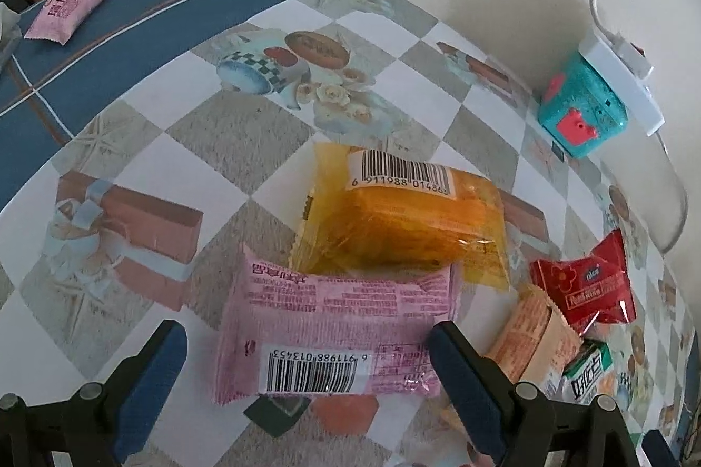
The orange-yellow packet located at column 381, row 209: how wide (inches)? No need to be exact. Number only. 2
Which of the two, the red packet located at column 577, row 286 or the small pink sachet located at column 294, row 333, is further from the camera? red packet
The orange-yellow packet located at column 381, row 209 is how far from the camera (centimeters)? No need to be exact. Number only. 13
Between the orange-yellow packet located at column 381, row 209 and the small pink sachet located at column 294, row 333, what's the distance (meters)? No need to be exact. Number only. 0.06
